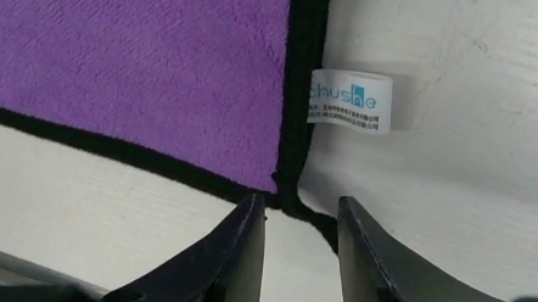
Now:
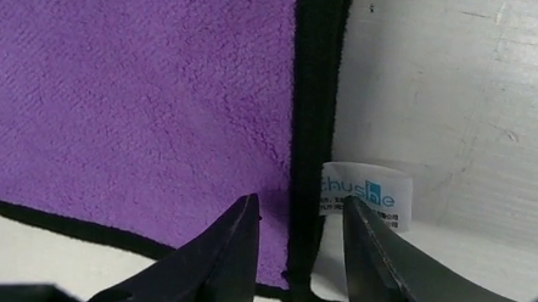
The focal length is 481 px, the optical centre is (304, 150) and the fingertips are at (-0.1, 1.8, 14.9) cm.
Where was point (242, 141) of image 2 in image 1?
[244, 39]
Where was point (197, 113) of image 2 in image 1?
[205, 15]
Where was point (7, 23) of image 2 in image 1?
out of view
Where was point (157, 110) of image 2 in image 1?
[168, 17]
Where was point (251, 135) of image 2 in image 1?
[252, 32]
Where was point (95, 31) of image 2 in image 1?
out of view
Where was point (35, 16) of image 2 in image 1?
out of view
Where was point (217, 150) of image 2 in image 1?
[220, 55]
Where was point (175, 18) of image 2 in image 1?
out of view
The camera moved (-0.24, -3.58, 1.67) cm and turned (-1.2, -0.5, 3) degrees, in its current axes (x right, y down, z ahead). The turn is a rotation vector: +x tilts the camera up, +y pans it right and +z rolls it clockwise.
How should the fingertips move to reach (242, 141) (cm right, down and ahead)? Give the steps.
Same point in image 1: (244, 39)
Lens distortion: small
Without the rotation = (244, 39) rotated by (1.2, 0.5, -3) degrees = (242, 32)
Parallax in y = 32 − 141 = -109 px
Pixels from centre = 32 − 150 = -118 px
Depth = (focal length × move down − pixels from centre × move ahead) / parallax = (481 × (-3.58) − (-118) × 1.67) / (-109) = (-1721.98 − (-197.06)) / (-109) = -1524.92 / (-109) = 14.0 cm
Right of the camera = (x − centre x) × depth / focal length = (242 − 304) × 14.0 / 481 = -1.8 cm
Down from the camera = (y − centre y) × depth / focal length = (141 − 150) × 14.0 / 481 = -0.3 cm
From the fingertips = (right, down, depth) − fingertips = (-1.8, -0.3, 14.0) − (-0.1, 1.8, 14.9) = (-1.7, -2.1, -0.9) cm
If I closed now, would that point be between the fingertips? no
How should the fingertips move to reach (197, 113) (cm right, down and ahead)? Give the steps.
Same point in image 1: (205, 15)
Lens distortion: small
Without the rotation = (205, 15) rotated by (1.2, 0.5, -3) degrees = (202, 10)
Parallax in y = 10 − 113 = -103 px
Pixels from centre = 10 − 150 = -140 px
Depth = (focal length × move down − pixels from centre × move ahead) / parallax = (481 × (-3.58) − (-140) × 1.67) / (-103) = (-1721.98 − (-233.8)) / (-103) = -1488.18 / (-103) = 14.4 cm
Right of the camera = (x − centre x) × depth / focal length = (197 − 304) × 14.4 / 481 = -3.2 cm
Down from the camera = (y − centre y) × depth / focal length = (113 − 150) × 14.4 / 481 = -1.1 cm
From the fingertips = (right, down, depth) − fingertips = (-3.2, -1.1, 14.4) − (-0.1, 1.8, 14.9) = (-3.1, -2.9, -0.5) cm
If I closed now, would that point be between the fingertips? no
